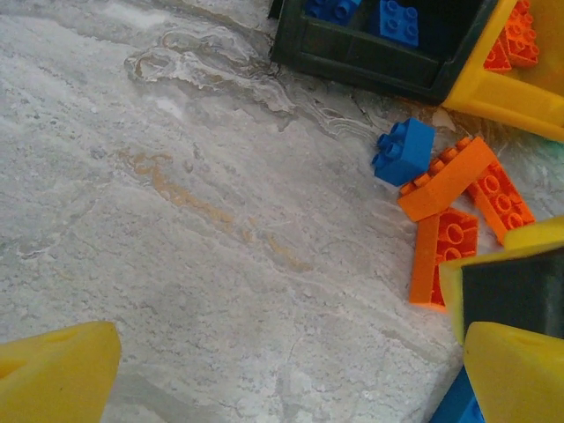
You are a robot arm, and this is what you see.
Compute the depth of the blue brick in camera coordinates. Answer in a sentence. The blue brick sits about 20.8 cm away.
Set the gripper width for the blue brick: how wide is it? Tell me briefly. About 3.7 cm.
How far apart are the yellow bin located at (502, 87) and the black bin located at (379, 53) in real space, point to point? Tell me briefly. About 9.3 cm.
